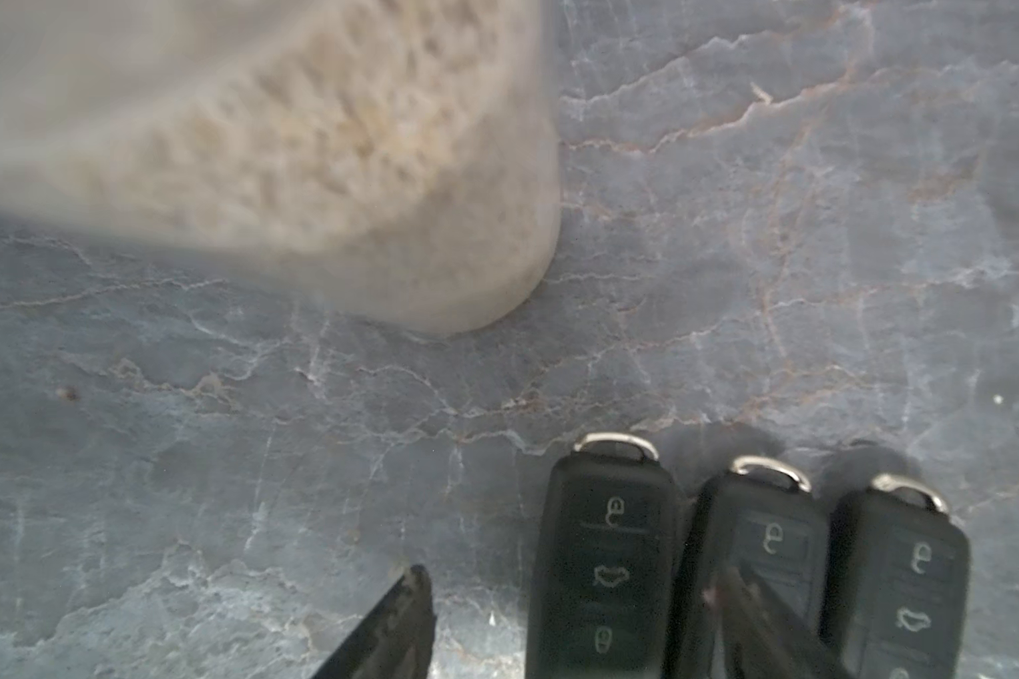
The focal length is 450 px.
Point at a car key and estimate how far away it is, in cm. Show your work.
Pixel: (608, 530)
Edge pixels: (533, 574), (671, 592)
Apparent span = √((671 - 533)² + (592 - 574)²) = 139 px
True span ≈ 3.3 cm
Distance = focal length × true span / apparent span = 450 × 3.3 / 139 = 10.7 cm
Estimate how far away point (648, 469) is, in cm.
11.1
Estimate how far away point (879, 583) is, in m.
0.11
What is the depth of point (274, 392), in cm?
12.4
